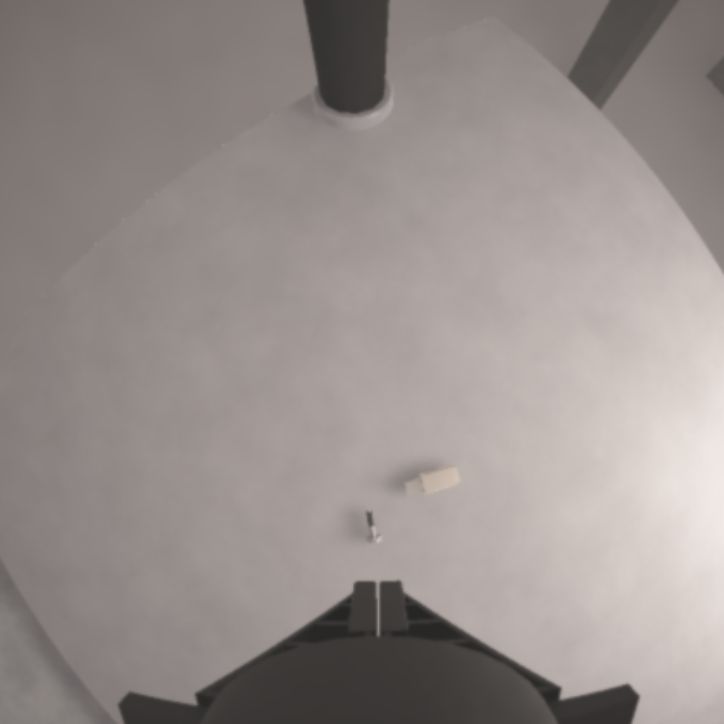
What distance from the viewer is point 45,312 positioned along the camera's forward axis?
0.422 m

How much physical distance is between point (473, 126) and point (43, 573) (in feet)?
2.358

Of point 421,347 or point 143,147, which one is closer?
point 421,347

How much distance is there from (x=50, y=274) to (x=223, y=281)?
1.325 metres

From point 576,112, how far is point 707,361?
0.336 m

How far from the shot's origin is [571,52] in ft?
4.497

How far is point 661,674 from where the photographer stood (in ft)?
1.148

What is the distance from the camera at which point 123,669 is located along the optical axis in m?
0.366

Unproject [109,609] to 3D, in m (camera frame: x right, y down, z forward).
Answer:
(-0.284, 0.268, 0.377)

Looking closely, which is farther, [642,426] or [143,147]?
[143,147]

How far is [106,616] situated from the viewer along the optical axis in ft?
1.232

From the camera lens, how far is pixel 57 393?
16.10 inches

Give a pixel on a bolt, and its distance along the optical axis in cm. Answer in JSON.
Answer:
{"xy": [371, 530], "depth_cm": 37.6}

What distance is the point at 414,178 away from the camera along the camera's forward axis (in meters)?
0.430

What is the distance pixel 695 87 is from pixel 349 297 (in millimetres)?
2223

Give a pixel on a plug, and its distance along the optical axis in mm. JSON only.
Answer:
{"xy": [433, 480], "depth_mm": 378}

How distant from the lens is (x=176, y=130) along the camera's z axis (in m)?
1.341

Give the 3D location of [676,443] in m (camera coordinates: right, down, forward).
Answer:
(0.344, 0.082, 0.388)
